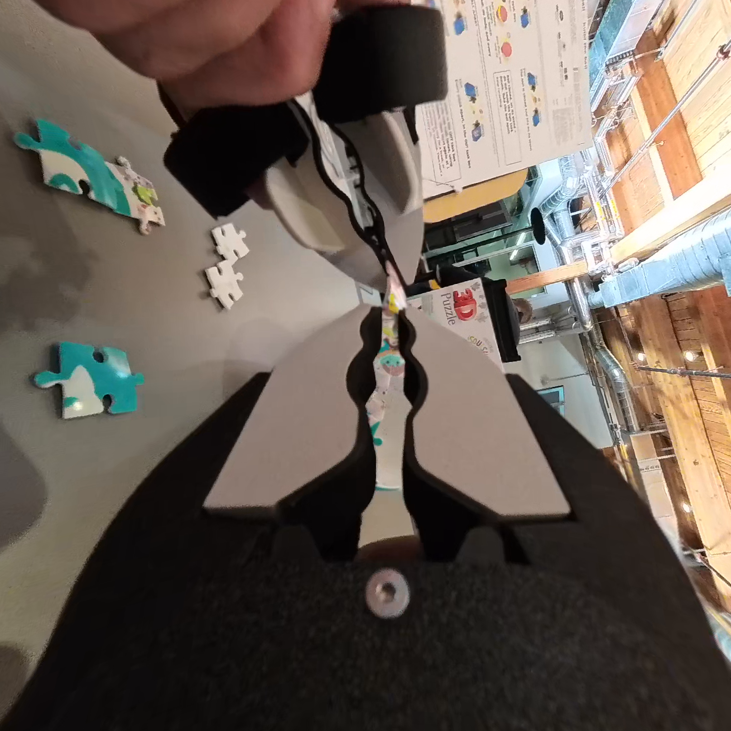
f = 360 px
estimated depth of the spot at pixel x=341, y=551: 0.263 metres
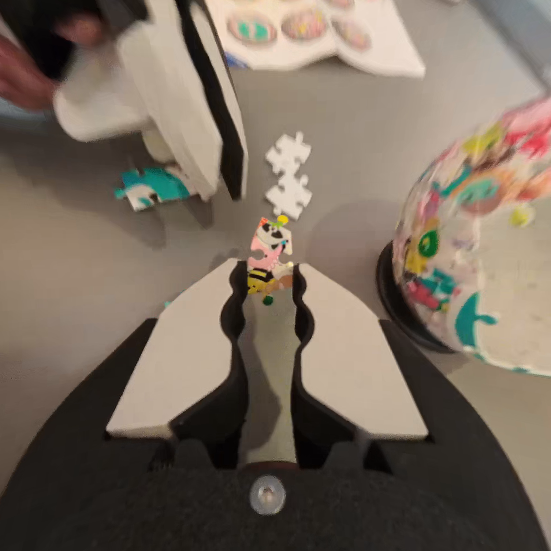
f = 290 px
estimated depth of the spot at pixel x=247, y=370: 0.165 metres
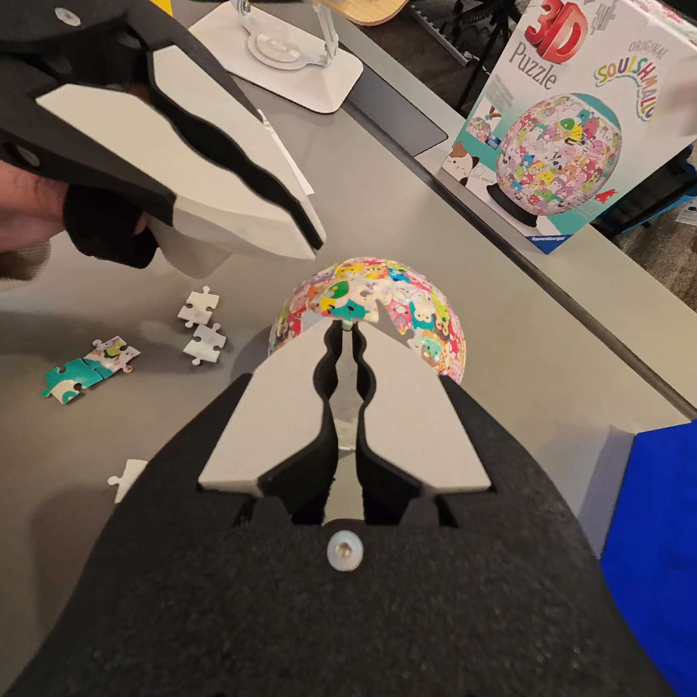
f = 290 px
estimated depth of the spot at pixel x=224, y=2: 0.438 metres
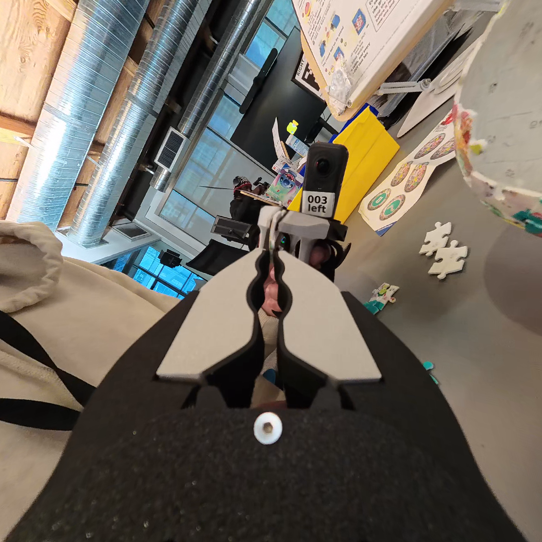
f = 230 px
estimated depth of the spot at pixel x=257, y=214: 2.031 metres
